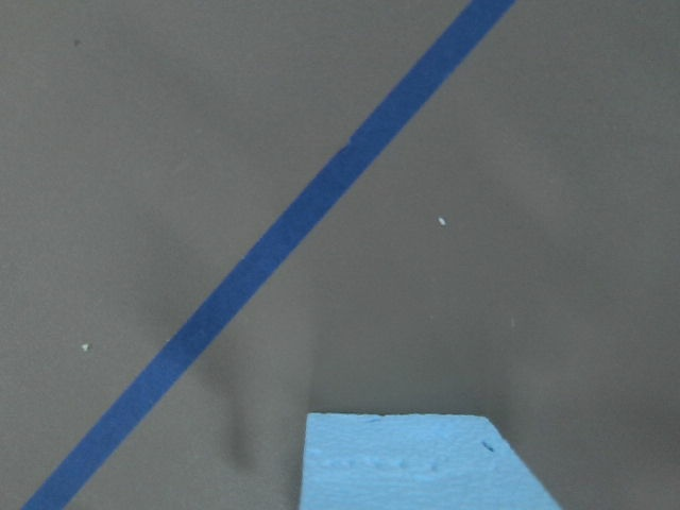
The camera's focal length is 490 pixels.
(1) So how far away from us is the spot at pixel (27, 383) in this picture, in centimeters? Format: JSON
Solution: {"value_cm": 14.9}
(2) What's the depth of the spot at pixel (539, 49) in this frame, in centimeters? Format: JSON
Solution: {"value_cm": 14.9}
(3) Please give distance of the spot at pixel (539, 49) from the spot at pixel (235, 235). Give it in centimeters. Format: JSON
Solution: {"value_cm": 10.8}
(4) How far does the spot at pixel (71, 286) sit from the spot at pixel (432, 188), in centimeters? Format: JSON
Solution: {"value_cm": 11.3}
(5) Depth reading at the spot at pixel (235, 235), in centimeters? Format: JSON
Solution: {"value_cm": 14.9}
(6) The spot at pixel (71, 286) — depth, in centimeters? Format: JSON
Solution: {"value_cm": 14.7}
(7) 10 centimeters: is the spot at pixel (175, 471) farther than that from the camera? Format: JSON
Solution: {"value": true}
